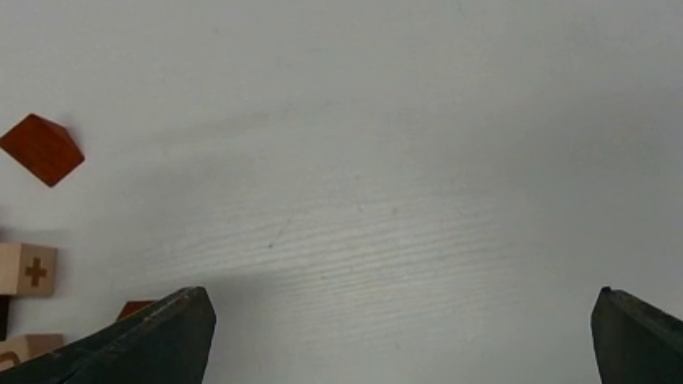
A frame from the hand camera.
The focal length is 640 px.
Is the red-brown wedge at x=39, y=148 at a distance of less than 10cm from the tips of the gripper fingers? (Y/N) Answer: N
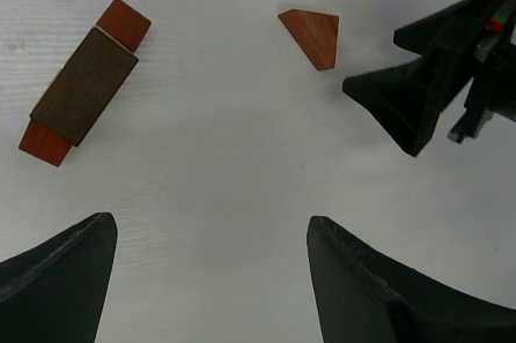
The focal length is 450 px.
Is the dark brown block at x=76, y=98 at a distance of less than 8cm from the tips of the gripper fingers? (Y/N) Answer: N
